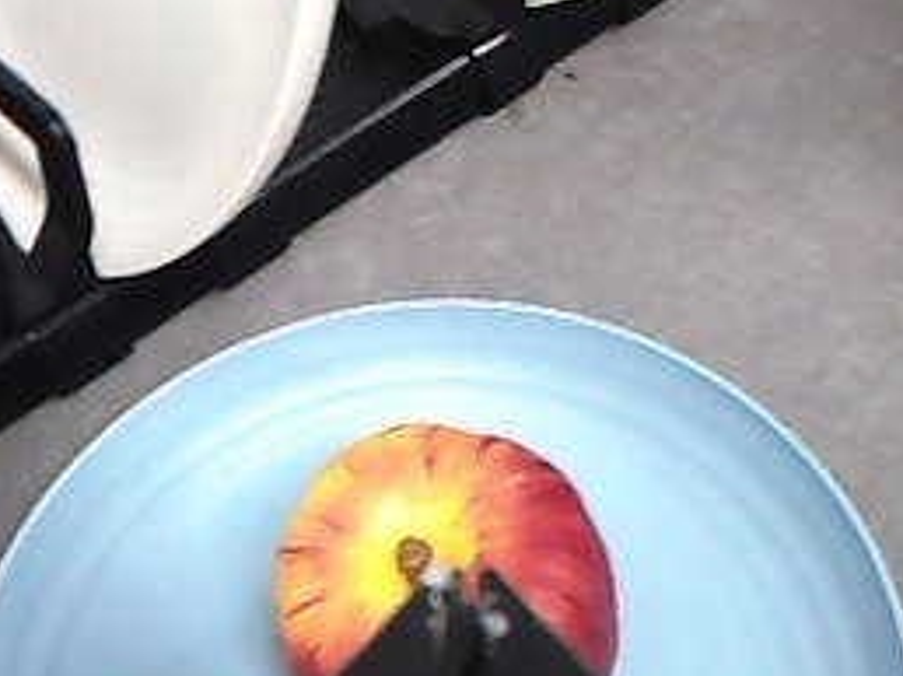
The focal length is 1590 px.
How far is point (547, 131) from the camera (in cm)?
48.0
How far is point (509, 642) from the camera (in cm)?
11.5
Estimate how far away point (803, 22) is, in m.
0.507
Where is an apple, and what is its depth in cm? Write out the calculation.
Location: (418, 495)
Edges: (279, 565), (600, 542)
Size in pixels = sqrt((600 - 279)^2 + (565 - 542)^2) = 322 px
Actual size ≈ 7.2 cm
Depth = focal length * actual size / size in pixels = 1590 * 7.2 / 322 = 35.6 cm
